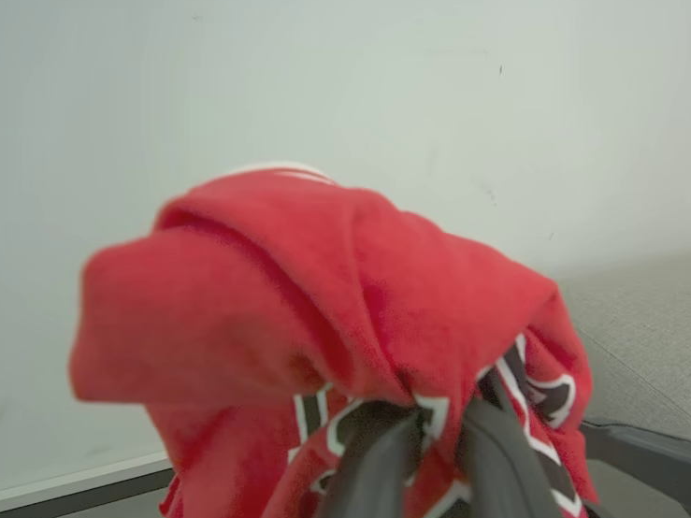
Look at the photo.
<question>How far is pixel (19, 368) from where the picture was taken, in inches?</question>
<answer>21.4</answer>
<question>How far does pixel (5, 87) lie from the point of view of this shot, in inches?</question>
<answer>17.4</answer>
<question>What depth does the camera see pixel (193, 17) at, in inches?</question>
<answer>18.4</answer>
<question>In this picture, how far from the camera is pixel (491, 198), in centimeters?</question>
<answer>68.2</answer>
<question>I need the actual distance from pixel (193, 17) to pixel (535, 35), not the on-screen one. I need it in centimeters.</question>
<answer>41.3</answer>
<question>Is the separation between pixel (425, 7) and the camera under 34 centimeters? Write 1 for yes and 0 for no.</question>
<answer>0</answer>
